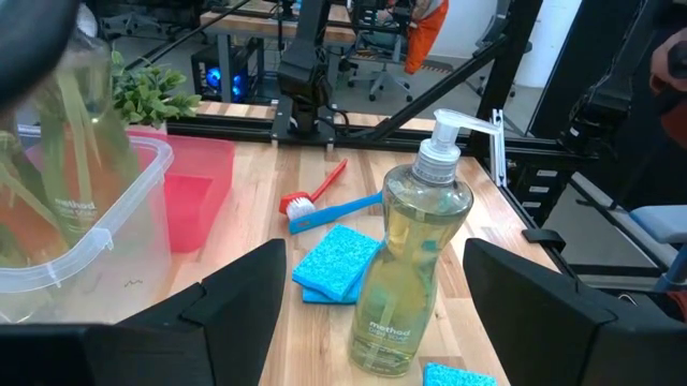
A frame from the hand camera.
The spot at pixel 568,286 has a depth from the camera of 72 mm.
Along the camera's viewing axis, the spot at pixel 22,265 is 236 mm out.
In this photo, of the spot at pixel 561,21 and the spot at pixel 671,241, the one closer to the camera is the spot at pixel 671,241.
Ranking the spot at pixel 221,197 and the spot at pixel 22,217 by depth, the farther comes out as the spot at pixel 221,197.
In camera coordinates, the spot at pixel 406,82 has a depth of 3600 mm.
